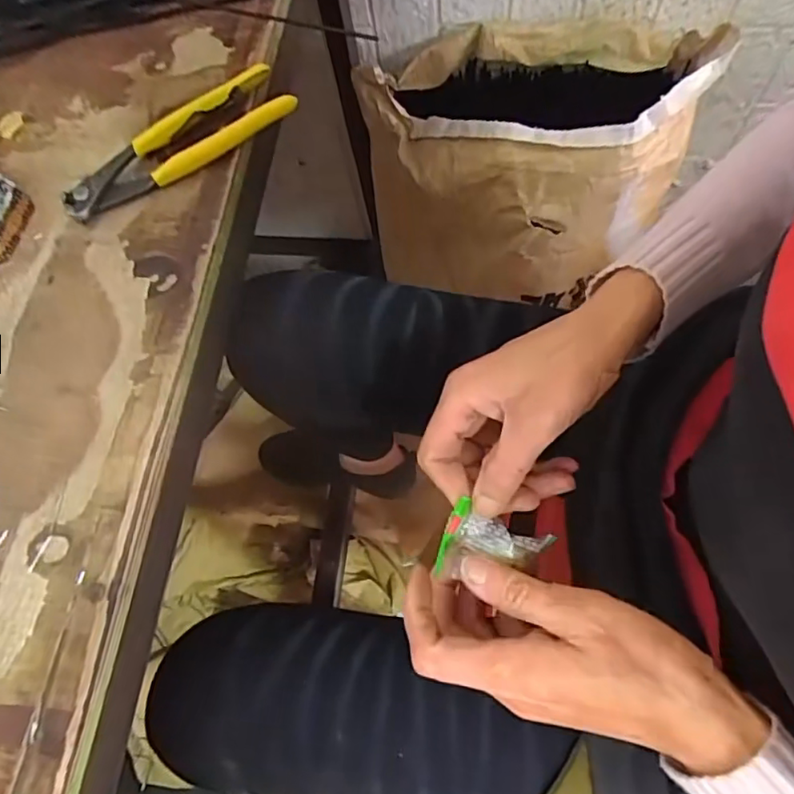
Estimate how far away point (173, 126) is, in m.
0.37
